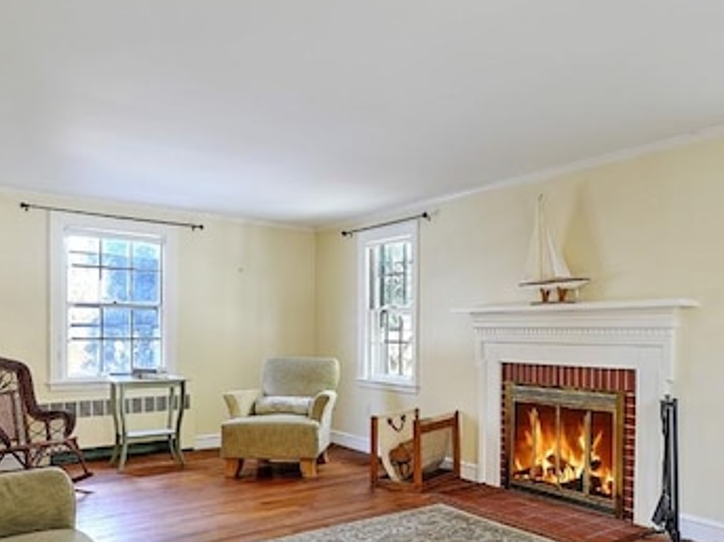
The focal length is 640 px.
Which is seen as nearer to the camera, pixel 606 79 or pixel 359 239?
pixel 606 79

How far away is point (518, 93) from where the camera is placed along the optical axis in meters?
3.09

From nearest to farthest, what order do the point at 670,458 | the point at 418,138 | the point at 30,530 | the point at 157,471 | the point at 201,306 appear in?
1. the point at 30,530
2. the point at 670,458
3. the point at 418,138
4. the point at 157,471
5. the point at 201,306

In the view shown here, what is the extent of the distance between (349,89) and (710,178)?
199 centimetres

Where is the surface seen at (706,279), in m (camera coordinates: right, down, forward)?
(1.91, 0.03, 3.28)

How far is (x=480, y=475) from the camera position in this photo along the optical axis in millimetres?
4674

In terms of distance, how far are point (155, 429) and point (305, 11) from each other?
4654 mm

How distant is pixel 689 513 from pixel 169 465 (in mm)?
4254

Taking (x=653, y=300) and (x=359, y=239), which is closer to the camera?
(x=653, y=300)

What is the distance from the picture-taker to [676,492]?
312cm

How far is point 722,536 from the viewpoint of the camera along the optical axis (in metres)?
3.03

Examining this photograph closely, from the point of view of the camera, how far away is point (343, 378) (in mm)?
6585

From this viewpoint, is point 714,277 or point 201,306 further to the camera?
point 201,306

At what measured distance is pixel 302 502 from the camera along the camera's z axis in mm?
4278

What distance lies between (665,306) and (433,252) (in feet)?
7.78

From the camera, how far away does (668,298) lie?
11.4 feet

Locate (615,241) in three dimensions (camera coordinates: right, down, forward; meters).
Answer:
(1.61, -0.20, 3.87)

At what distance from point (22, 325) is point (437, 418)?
345 centimetres

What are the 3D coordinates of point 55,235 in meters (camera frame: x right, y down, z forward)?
(-2.45, -0.26, 5.95)

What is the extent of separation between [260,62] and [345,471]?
3447mm

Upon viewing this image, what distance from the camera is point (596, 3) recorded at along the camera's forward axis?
2.21m

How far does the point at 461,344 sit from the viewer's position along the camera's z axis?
5096 mm

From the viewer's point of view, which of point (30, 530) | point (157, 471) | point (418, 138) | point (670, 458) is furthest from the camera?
point (157, 471)
